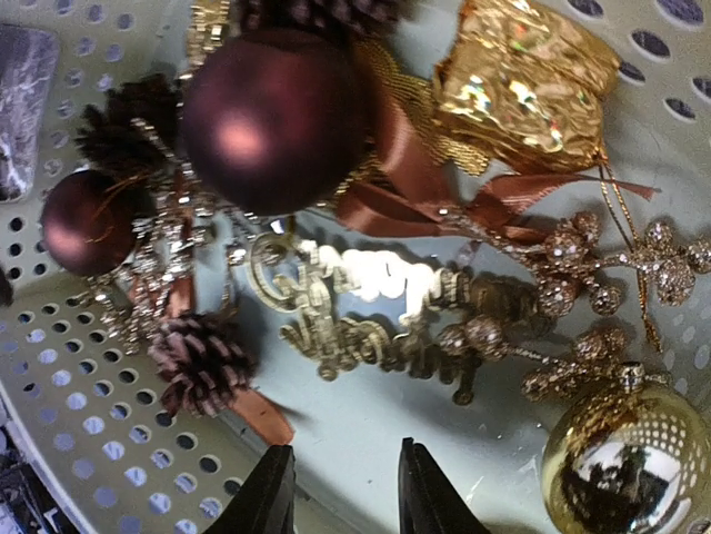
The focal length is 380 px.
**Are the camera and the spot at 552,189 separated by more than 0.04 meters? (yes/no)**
yes

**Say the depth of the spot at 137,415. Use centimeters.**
approximately 14.6 centimeters

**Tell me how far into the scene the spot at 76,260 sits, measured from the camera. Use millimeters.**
approximately 134 millimeters

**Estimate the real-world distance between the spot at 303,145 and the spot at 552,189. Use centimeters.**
approximately 6.4 centimeters

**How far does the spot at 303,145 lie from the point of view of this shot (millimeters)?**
approximately 78 millimeters

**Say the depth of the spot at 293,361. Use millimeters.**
approximately 137 millimeters

